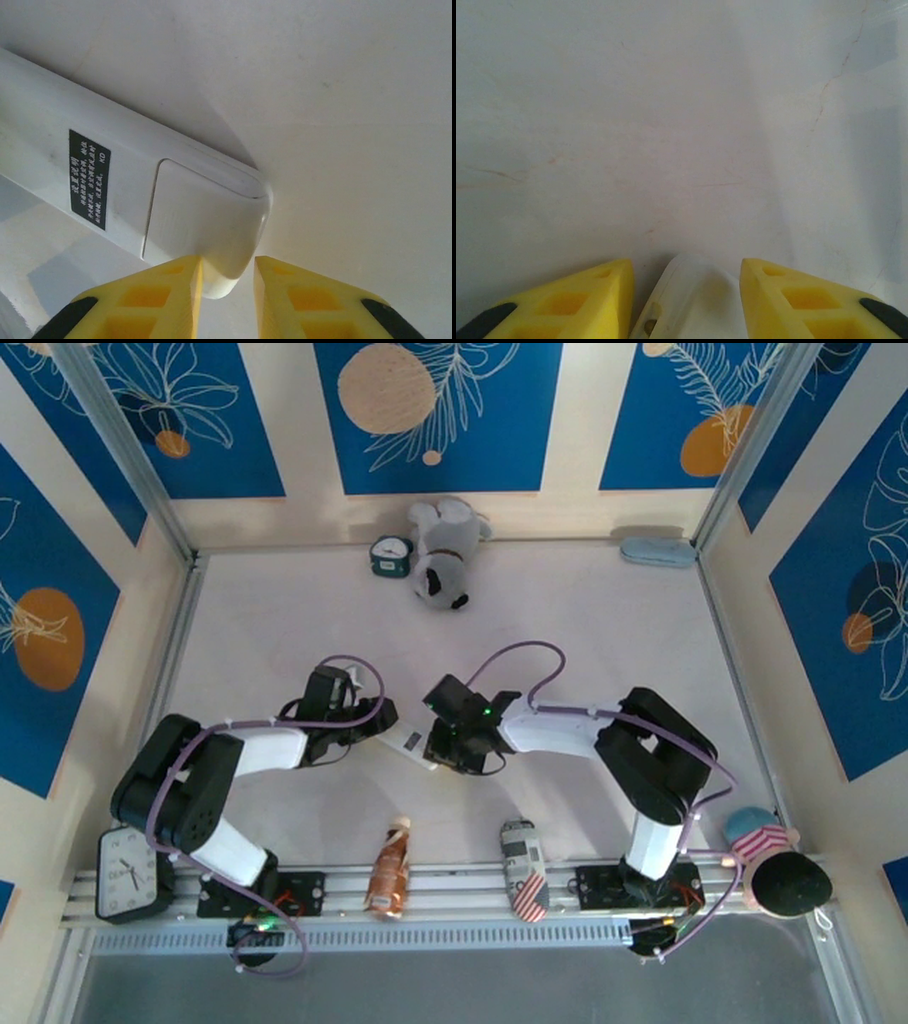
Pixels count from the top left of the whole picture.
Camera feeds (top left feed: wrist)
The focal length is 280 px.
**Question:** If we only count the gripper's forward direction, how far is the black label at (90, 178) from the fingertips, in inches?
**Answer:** 0.6 in

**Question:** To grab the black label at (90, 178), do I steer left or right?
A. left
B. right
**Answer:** A

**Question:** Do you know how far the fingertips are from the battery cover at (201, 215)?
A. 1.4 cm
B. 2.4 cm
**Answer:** B

